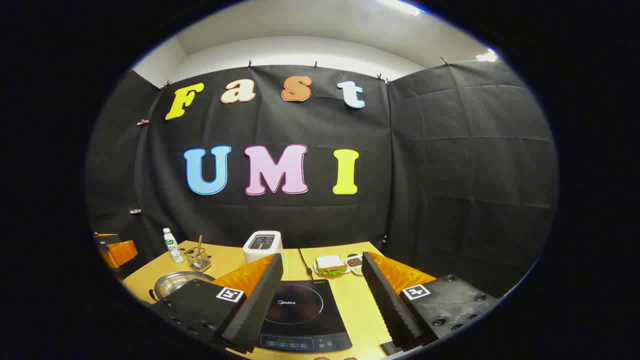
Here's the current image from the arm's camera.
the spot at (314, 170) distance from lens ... 0.924m
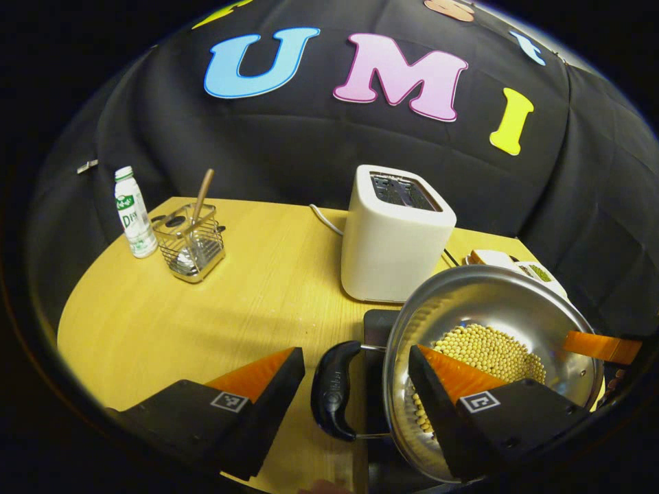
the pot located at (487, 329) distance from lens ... 0.200m
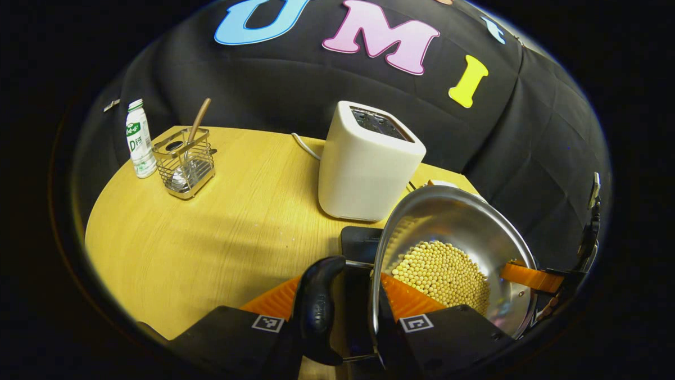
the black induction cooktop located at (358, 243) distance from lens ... 0.192m
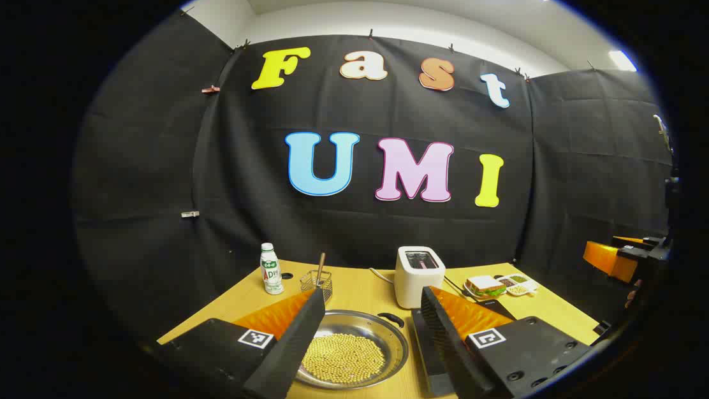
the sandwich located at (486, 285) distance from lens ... 0.536m
